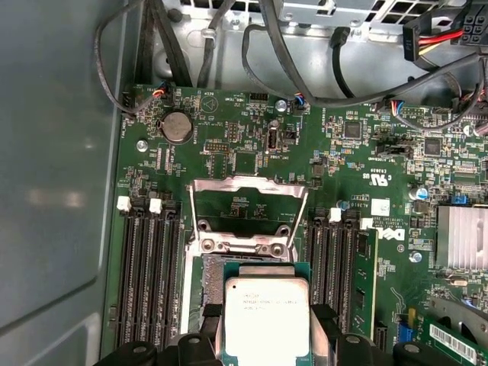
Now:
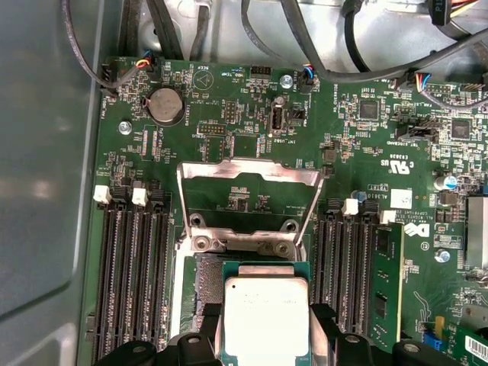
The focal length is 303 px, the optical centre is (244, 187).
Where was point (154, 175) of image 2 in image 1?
[167, 187]
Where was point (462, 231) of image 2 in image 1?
[433, 235]
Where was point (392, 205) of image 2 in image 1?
[372, 213]
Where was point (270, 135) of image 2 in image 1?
[266, 152]
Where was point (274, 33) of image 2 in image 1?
[271, 61]
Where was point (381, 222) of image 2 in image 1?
[361, 228]
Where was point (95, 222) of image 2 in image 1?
[117, 227]
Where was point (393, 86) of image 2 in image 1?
[373, 109]
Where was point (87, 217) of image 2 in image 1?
[109, 223]
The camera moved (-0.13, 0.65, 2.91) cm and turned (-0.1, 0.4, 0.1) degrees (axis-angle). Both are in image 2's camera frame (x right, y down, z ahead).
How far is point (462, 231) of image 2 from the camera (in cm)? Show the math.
Same point in image 1: (433, 235)
Lens distortion: small
With the camera's turn undone = (433, 235) rotated by (0.1, -0.4, -0.1) degrees = (430, 234)
Parallax in x = 430 - 462 = -32 px
Pixels from centre = 430 - 244 = 186 px
Depth = (focal length * move right - pixels from centre * move ahead) / parallax = (303 * (-0.13) - 186 * 2.91) / (-32) = (-39.39 - 541.26) / (-32) = -580.65 / (-32) = 18.1 cm
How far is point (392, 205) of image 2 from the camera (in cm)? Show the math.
Same point in image 1: (372, 213)
Lens distortion: small
With the camera's turn undone = (372, 213) rotated by (0.1, -0.4, -0.1) degrees = (370, 212)
Parallax in x = 370 - 392 = -22 px
Pixels from centre = 370 - 244 = 126 px
Depth = (focal length * move right - pixels from centre * move ahead) / parallax = (303 * (-0.13) - 126 * 2.91) / (-22) = (-39.39 - 366.66) / (-22) = -406.05 / (-22) = 18.5 cm
